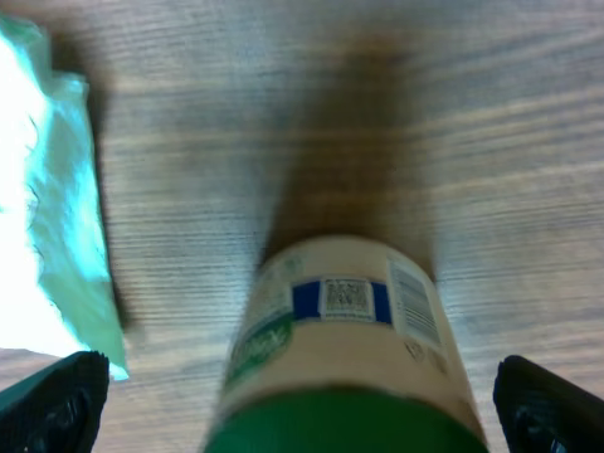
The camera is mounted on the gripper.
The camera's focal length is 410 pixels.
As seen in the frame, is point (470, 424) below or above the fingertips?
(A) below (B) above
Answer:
(A)
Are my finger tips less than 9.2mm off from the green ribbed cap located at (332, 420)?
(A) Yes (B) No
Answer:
(B)
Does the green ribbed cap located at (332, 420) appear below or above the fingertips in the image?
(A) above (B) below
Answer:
(B)
